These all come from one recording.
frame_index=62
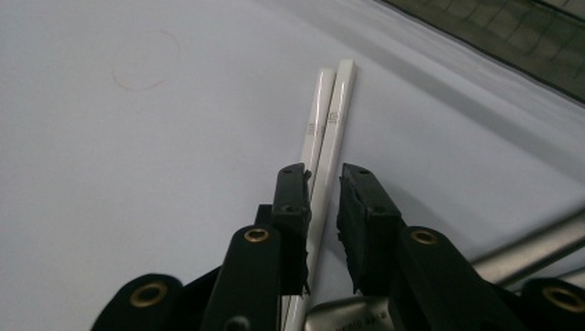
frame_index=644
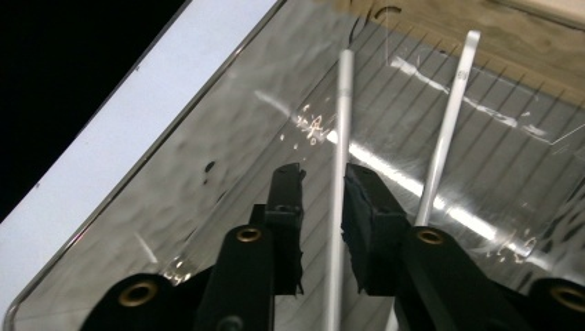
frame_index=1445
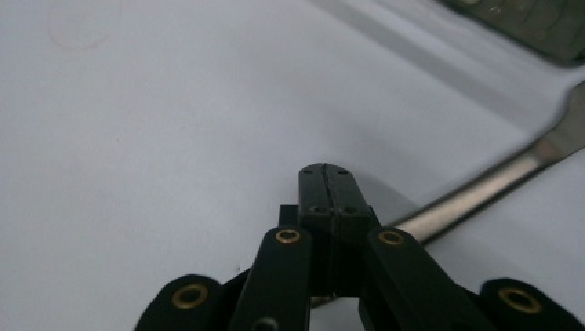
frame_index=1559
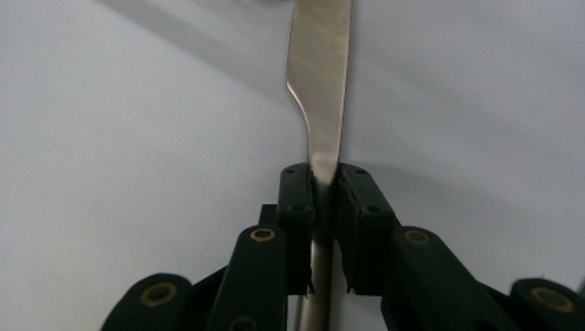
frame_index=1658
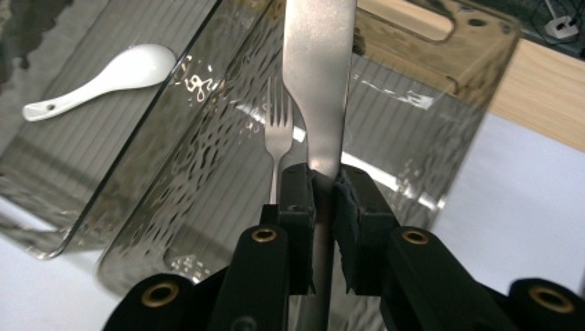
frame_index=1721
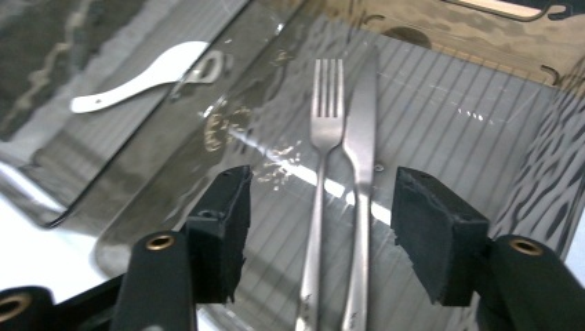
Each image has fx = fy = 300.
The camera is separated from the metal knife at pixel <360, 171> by 201 mm.
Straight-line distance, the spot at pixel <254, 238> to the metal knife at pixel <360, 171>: 83 mm.
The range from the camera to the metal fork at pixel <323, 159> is 209 mm.
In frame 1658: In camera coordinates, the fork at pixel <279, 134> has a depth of 249 mm.
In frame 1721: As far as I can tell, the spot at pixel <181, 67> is 249 mm from the camera.
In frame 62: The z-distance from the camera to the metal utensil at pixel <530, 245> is 109 mm.
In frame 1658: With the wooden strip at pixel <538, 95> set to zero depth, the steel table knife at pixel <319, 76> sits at -145 mm.
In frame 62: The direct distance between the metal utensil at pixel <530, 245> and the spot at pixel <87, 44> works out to 235 mm.
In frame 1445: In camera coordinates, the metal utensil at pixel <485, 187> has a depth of 112 mm.
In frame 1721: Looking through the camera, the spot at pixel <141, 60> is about 280 mm away.
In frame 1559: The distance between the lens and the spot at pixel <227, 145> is 108 mm.
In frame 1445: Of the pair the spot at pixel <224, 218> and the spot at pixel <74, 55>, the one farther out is the spot at pixel <74, 55>.
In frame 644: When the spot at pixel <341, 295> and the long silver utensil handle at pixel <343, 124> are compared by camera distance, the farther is the long silver utensil handle at pixel <343, 124>.
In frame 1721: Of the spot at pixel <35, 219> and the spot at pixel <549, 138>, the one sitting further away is the spot at pixel <549, 138>.
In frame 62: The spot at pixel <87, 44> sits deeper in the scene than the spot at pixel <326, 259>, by 52 mm.
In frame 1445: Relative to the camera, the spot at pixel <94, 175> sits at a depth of 131 mm.
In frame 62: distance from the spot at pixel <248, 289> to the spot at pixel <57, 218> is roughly 134 mm
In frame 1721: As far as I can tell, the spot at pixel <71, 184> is 236 mm from the camera.
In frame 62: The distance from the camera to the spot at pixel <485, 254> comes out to 111 mm.
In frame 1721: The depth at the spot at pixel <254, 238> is 196 mm.
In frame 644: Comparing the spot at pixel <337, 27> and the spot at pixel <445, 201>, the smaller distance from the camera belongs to the spot at pixel <445, 201>.
